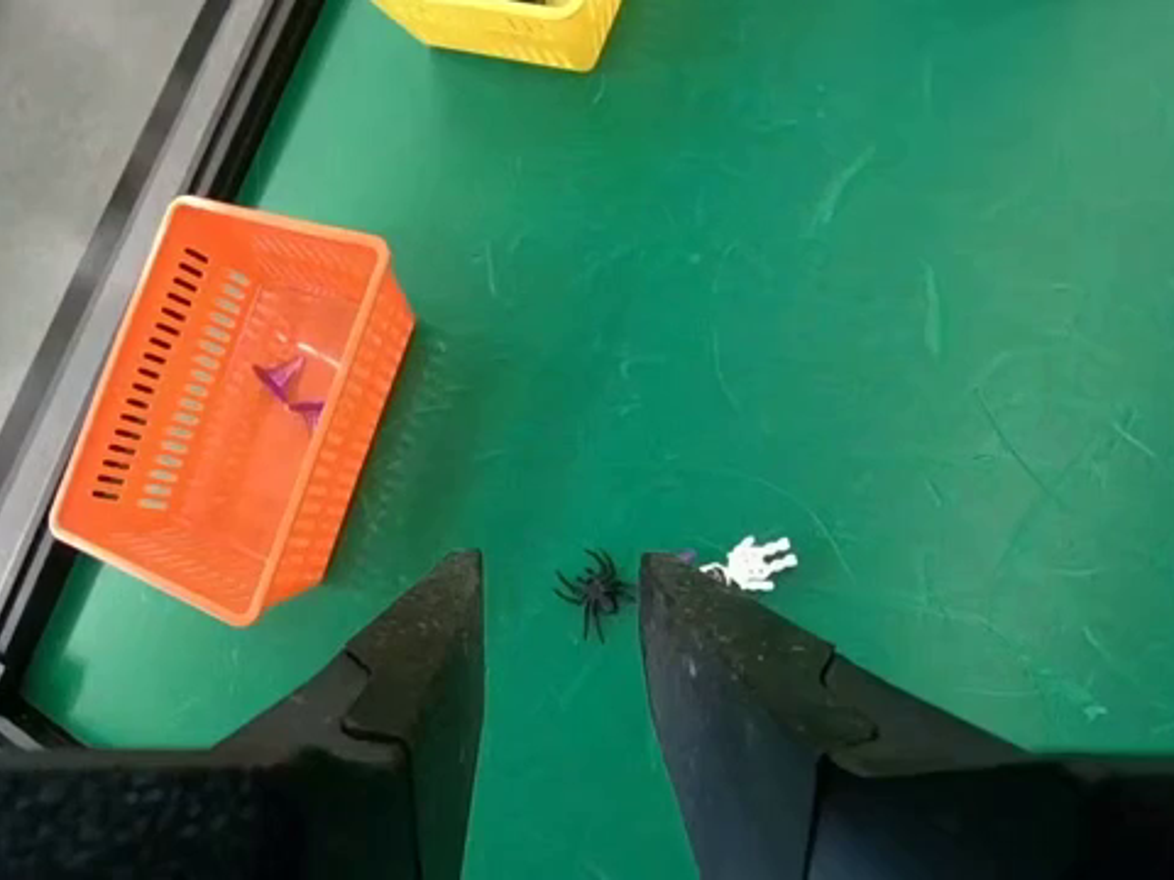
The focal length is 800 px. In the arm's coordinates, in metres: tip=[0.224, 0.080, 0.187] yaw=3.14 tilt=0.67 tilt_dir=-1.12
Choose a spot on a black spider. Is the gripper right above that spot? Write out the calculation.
Black spider: at (595, 587)
Going straight down, the gripper lands at: (696, 619)
Gap right in the image ≈ -0.036 m
Gap up in the image ≈ 0.012 m
Image right, in the arm's axes = (cos(yaw), sin(yaw)) = (cos(3.14), sin(3.14)) = (-1.000, 0.002)
Image up, in the arm's axes = (-sin(yaw), cos(yaw)) = (-0.002, -1.000)
Move = gap right × image right + gap up × image up = -0.036 × (-1.000, 0.002) + 0.012 × (-0.002, -1.000) = (0.036, -0.012) m
Goal = tip + move = (0.224, 0.080) + (0.036, -0.012) = (0.260, 0.068) m
Distance to move = √(0.036² + (-0.012)²) = 0.038 m
Lined up (within 0.02 m)? 0.038 ≥ 0.02, so no
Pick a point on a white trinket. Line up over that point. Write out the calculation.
White trinket: at (756, 568)
Going straight down, the gripper lands at: (696, 619)
Gap right in the image ≈ 0.023 m
Gap up in the image ≈ 0.017 m
Image right, in the arm's axes = (cos(yaw), sin(yaw)) = (cos(3.14), sin(3.14)) = (-1.000, 0.002)
Image up, in the arm's axes = (-sin(yaw), cos(yaw)) = (-0.002, -1.000)
Move = gap right × image right + gap up × image up = 0.023 × (-1.000, 0.002) + 0.017 × (-0.002, -1.000) = (-0.023, -0.017) m
Goal = tip + move = (0.224, 0.080) + (-0.023, -0.017) = (0.201, 0.063) m
Distance to move = √((-0.023)² + (-0.017)²) = 0.029 m
Lined up before the move (within 0.02 m)? 0.029 ≥ 0.02, so no
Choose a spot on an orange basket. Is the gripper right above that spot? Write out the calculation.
Orange basket: at (231, 402)
Going straight down, the gripper lands at: (696, 619)
Gap right in the image ≈ -0.204 m
Gap up in the image ≈ 0.102 m
Image right, in the arm's axes = (cos(yaw), sin(yaw)) = (cos(3.14), sin(3.14)) = (-1.000, 0.002)
Image up, in the arm's axes = (-sin(yaw), cos(yaw)) = (-0.002, -1.000)
Move = gap right × image right + gap up × image up = -0.204 × (-1.000, 0.002) + 0.102 × (-0.002, -1.000) = (0.204, -0.102) m
Goal = tip + move = (0.224, 0.080) + (0.204, -0.102) = (0.428, -0.022) m
Distance to move = √(0.204² + (-0.102)²) = 0.228 m
Lined up (within 0.02 m)? 0.228 ≥ 0.02, so no
